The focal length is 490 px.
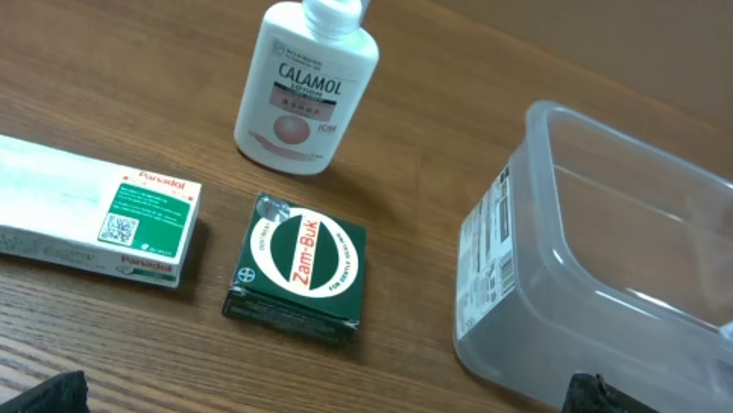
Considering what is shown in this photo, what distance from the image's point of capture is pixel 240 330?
0.749 feet

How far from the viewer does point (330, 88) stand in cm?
26.0

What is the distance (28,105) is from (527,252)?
0.902 ft

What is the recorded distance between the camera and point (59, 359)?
0.19 metres

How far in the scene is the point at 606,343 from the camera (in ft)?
0.69

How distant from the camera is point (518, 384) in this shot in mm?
260

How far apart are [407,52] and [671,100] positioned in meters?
0.38

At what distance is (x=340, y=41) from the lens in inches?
9.61

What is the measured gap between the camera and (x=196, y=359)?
8.33 inches

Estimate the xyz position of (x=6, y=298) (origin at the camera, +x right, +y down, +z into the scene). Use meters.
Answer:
(-0.153, 0.039, 0.196)

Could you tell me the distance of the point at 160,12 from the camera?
37.0 centimetres

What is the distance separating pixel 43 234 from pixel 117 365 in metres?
0.06

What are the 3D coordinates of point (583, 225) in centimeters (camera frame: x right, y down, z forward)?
(13.8, 1.3, 32.5)

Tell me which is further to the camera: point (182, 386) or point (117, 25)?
point (117, 25)

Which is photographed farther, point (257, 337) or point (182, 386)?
point (257, 337)

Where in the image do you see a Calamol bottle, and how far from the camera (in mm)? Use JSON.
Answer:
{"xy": [304, 79], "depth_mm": 255}

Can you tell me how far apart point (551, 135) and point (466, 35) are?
310mm

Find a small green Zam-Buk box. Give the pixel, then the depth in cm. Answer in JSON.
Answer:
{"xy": [296, 260], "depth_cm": 23.5}

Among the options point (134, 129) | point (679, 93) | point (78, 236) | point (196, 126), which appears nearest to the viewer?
point (78, 236)
